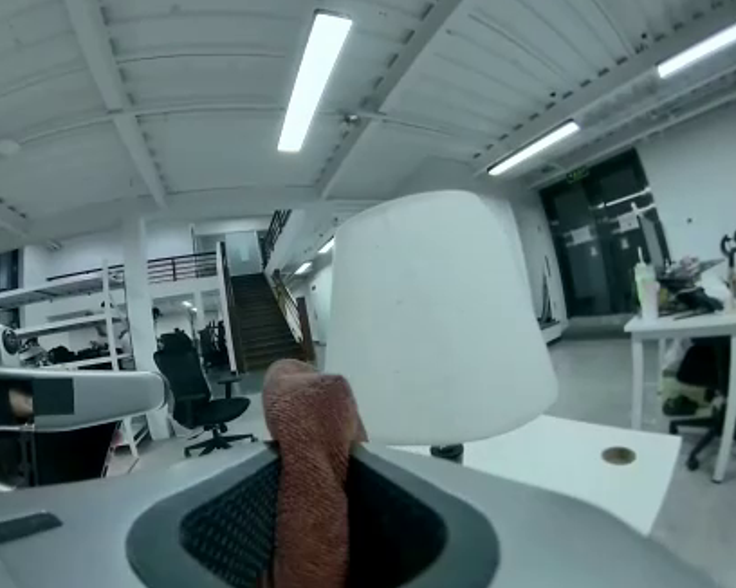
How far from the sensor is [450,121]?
2739mm

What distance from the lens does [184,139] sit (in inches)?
78.21

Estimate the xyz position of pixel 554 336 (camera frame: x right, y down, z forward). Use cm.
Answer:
(305.2, 64.0, 409.0)

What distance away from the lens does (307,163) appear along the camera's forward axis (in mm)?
3015

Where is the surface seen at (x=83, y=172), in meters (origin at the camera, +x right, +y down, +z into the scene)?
(-2.737, -1.303, 1.685)

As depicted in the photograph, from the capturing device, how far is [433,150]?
129.10 inches

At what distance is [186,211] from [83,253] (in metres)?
3.853

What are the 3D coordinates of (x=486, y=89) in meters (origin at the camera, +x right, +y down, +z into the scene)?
(1.203, -1.957, 2.264)

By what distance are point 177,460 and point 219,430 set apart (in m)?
0.511

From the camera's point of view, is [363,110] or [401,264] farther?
[363,110]

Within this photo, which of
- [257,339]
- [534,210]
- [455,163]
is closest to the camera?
[455,163]

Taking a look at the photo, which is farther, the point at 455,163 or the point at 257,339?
the point at 257,339

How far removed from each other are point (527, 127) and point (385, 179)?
1962 mm

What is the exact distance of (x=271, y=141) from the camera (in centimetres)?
245.4

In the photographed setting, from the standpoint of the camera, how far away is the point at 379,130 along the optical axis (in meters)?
2.685

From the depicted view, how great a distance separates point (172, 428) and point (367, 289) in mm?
3375

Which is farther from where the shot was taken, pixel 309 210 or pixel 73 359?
pixel 309 210

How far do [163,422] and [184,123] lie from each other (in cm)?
307.3

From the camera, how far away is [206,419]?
5.765 ft

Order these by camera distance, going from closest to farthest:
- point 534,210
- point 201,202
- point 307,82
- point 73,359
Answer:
point 307,82
point 73,359
point 201,202
point 534,210

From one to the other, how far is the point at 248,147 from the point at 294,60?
1097 millimetres

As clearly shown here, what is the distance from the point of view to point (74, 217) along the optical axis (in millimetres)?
2075

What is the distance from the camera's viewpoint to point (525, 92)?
232.4cm
